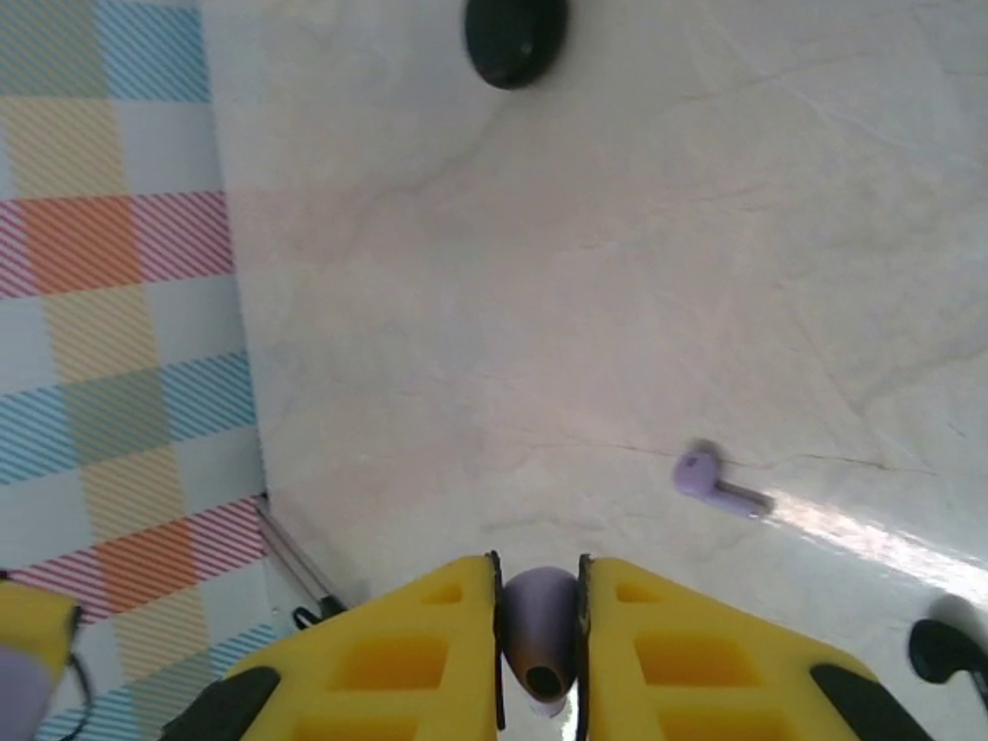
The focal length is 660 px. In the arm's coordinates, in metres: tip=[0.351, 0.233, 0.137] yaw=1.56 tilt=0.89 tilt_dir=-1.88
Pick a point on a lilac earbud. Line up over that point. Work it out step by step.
Lilac earbud: at (541, 634)
Going straight down, the gripper lands at: (913, 399)
Gap right in the picture ≈ 0.008 m (measured in the arm's xy plane; from this camera angle, the point appears left of the landing spot)
Gap up in the picture ≈ 0.002 m
Picture right, in the arm's axes = (cos(yaw), sin(yaw)) = (cos(1.56), sin(1.56)) = (0.011, 1.000)
Picture up, in the arm's axes = (-sin(yaw), cos(yaw)) = (-1.000, 0.011)
Move = gap right × picture right + gap up × picture up = 0.008 × (0.011, 1.000) + 0.002 × (-1.000, 0.011) = (-0.002, 0.008) m
Goal = tip + move = (0.351, 0.233) + (-0.002, 0.008) = (0.349, 0.241) m
Distance to move = √((-0.002)² + 0.008²) = 0.008 m
Lined up to begin with (within 0.02 m)? 0.008 < 0.02, so yes
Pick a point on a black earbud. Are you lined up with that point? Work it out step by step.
Black earbud: at (960, 664)
Going straight down, the gripper lands at: (913, 399)
Gap right in the picture ≈ 0.021 m
Gap up in the picture ≈ -0.066 m
Picture right, in the arm's axes = (cos(yaw), sin(yaw)) = (cos(1.56), sin(1.56)) = (0.011, 1.000)
Picture up, in the arm's axes = (-sin(yaw), cos(yaw)) = (-1.000, 0.011)
Move = gap right × picture right + gap up × picture up = 0.021 × (0.011, 1.000) + (-0.066) × (-1.000, 0.011) = (0.066, 0.020) m
Goal = tip + move = (0.351, 0.233) + (0.066, 0.020) = (0.417, 0.253) m
Distance to move = √(0.066² + 0.020²) = 0.069 m
Lined up (within 0.02 m)? 0.069 ≥ 0.02, so no
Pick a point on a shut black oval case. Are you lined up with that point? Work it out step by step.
Shut black oval case: at (514, 15)
Going straight down, the gripper lands at: (913, 399)
Gap right in the picture ≈ -0.141 m
Gap up in the picture ≈ 0.118 m
Picture right, in the arm's axes = (cos(yaw), sin(yaw)) = (cos(1.56), sin(1.56)) = (0.011, 1.000)
Picture up, in the arm's axes = (-sin(yaw), cos(yaw)) = (-1.000, 0.011)
Move = gap right × picture right + gap up × picture up = -0.141 × (0.011, 1.000) + 0.118 × (-1.000, 0.011) = (-0.120, -0.140) m
Goal = tip + move = (0.351, 0.233) + (-0.120, -0.140) = (0.231, 0.093) m
Distance to move = √((-0.120)² + (-0.140)²) = 0.184 m
Lined up (within 0.02 m)? 0.184 ≥ 0.02, so no
